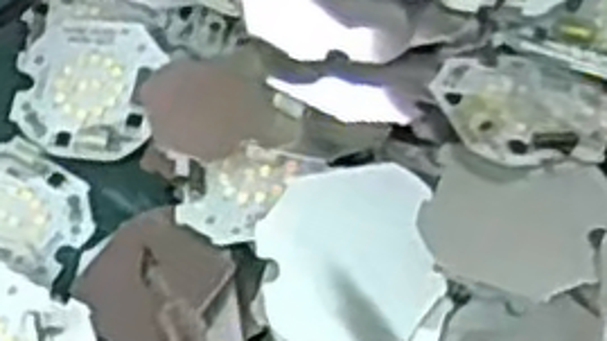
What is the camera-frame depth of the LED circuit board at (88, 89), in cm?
41.7
